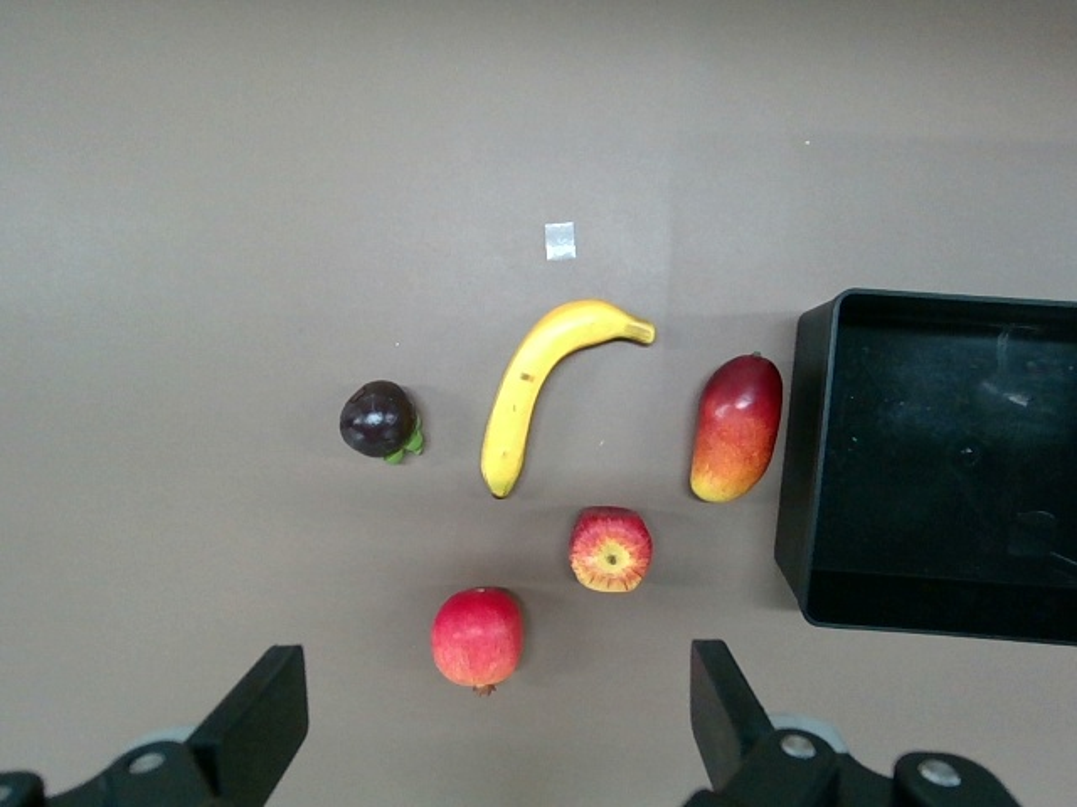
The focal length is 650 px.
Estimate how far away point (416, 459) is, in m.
0.569
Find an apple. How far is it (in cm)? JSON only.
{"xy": [610, 550], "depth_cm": 50.7}
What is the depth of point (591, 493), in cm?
56.5
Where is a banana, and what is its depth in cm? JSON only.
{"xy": [520, 392], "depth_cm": 52.3}
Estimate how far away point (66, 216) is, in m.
0.561
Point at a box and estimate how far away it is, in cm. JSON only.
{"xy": [805, 456], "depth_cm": 48.3}
